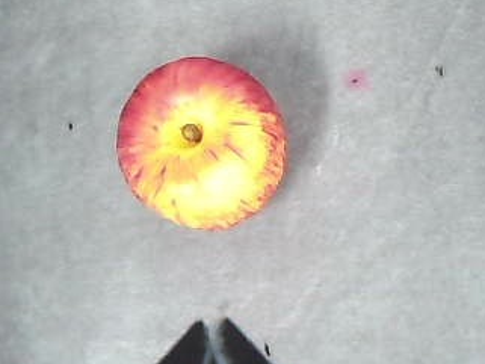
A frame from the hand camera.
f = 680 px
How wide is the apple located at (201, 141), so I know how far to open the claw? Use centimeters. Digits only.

7.2

